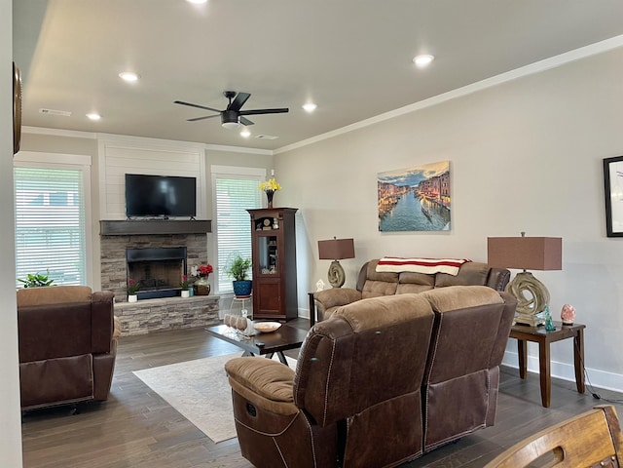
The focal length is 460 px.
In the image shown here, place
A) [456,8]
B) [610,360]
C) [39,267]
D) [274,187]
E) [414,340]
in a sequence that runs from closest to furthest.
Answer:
[414,340] < [456,8] < [610,360] < [39,267] < [274,187]

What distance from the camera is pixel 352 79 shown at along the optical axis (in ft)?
15.0

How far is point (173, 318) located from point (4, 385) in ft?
19.8

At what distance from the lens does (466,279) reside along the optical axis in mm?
4461

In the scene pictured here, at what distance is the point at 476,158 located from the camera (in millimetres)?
4852

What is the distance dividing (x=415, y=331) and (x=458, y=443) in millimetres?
1130

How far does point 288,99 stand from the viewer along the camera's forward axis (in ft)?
17.1

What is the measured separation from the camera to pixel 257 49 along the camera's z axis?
150 inches

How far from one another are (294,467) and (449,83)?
4.03 m

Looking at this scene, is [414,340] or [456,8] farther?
[456,8]

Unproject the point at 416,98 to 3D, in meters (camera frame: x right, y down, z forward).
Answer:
(1.21, -1.56, 5.31)

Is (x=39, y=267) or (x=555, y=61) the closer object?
(x=555, y=61)

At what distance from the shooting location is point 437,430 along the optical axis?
2562 millimetres

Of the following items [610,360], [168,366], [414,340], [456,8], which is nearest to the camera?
[414,340]

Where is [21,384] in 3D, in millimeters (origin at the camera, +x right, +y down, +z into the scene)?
(-2082, 1081, 3293)

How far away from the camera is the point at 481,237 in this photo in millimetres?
4812

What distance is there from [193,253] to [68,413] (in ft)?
13.4

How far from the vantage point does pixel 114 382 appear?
167 inches

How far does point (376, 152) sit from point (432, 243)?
1.52 m

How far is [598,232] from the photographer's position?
12.7ft

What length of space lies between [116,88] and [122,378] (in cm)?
289

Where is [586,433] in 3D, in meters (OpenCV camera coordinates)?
(0.57, 0.41, 0.94)

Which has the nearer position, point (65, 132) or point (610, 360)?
point (610, 360)
